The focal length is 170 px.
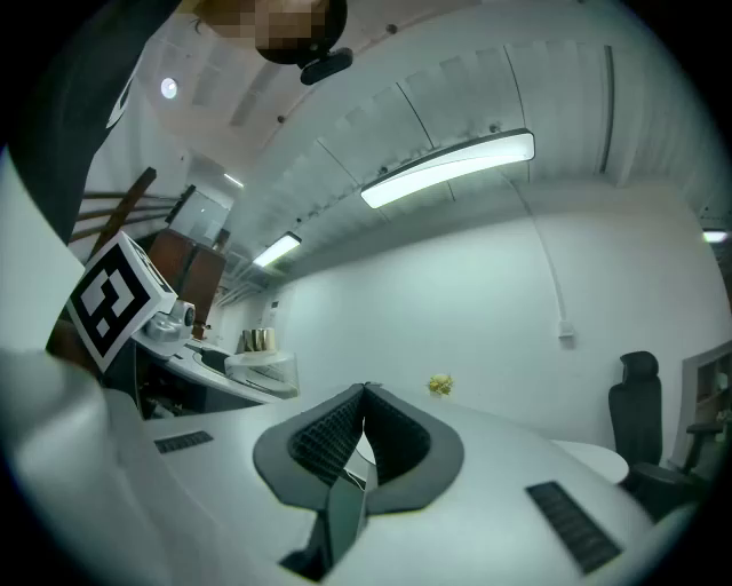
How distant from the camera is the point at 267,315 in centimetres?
284.5

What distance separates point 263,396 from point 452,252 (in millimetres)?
1447

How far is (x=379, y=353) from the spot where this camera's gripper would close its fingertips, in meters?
1.307

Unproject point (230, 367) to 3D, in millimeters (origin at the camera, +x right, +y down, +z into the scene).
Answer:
(-104, 56, 105)

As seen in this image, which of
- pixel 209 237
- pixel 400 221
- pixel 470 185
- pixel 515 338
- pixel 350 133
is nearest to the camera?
pixel 515 338

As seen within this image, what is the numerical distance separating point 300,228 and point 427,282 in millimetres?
1690

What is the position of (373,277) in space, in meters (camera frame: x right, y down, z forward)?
(0.057, -0.160, 1.681)

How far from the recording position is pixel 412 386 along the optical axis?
1.092m

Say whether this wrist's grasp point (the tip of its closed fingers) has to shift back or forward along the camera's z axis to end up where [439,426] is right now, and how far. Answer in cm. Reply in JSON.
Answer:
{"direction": "back", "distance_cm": 5.0}

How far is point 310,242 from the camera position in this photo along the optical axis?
7.567 ft

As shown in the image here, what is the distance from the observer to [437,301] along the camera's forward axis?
1.210 metres

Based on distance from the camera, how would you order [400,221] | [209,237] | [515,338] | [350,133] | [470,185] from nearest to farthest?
1. [515,338]
2. [350,133]
3. [470,185]
4. [400,221]
5. [209,237]

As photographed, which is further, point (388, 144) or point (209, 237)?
point (209, 237)

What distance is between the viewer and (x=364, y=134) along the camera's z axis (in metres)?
1.007

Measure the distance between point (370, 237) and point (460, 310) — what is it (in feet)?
4.253

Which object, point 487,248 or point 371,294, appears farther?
point 371,294

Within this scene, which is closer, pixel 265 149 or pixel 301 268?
pixel 265 149

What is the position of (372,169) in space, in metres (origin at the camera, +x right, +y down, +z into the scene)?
(0.039, -1.053, 1.284)

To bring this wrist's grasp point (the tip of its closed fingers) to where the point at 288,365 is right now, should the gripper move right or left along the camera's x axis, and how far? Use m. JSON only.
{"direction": "left", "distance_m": 0.058}

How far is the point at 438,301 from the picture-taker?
1207mm

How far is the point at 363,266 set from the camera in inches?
72.08

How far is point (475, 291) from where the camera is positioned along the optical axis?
1070mm

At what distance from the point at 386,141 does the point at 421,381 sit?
175.1 cm

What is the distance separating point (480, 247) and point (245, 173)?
2083 millimetres

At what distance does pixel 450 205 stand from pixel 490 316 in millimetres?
1094

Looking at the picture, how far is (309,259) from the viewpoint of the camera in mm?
2627

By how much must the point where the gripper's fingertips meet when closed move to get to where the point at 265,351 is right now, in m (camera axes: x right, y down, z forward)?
(-0.080, -0.003, 0.025)
